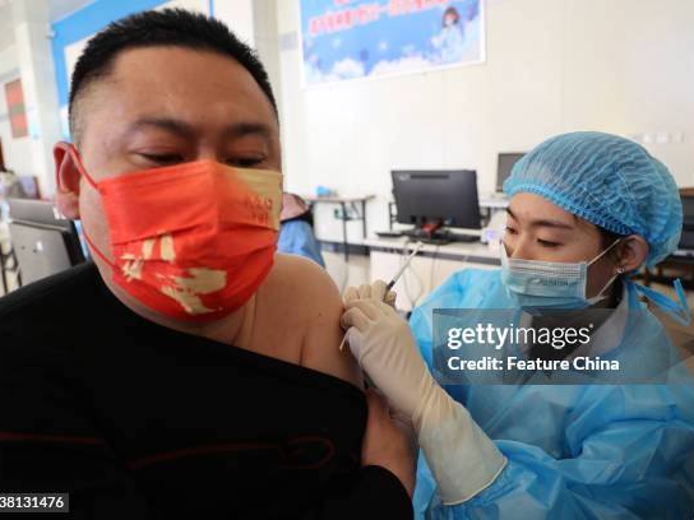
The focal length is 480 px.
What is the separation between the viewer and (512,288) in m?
1.10

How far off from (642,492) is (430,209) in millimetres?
2427

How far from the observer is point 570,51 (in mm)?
4350

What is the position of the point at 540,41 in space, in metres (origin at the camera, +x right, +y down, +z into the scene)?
(1.84, -2.08, 4.51)

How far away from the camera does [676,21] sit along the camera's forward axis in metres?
3.84

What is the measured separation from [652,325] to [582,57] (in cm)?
417

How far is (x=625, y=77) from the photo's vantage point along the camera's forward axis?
4.13m

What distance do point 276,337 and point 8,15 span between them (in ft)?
35.9

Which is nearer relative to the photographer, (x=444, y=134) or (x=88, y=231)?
(x=88, y=231)

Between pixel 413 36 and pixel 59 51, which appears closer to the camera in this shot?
pixel 413 36

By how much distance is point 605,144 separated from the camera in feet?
3.32

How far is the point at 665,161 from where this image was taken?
13.3ft

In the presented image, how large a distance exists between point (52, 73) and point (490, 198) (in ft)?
26.5

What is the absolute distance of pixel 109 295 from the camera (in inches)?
25.1

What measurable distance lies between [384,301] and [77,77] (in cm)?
63

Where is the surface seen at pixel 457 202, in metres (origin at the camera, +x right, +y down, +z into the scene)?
(0.69, -0.36, 2.95)

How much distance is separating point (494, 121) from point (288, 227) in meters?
3.28

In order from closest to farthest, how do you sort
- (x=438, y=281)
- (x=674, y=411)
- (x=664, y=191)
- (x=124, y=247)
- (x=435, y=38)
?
(x=124, y=247) → (x=674, y=411) → (x=664, y=191) → (x=438, y=281) → (x=435, y=38)

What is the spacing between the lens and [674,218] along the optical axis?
100cm

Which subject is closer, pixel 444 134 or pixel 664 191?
pixel 664 191

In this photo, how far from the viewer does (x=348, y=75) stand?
5.79 metres

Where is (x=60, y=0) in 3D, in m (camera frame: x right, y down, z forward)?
(-4.70, -4.26, 8.03)

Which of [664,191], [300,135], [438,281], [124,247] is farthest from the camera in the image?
[300,135]
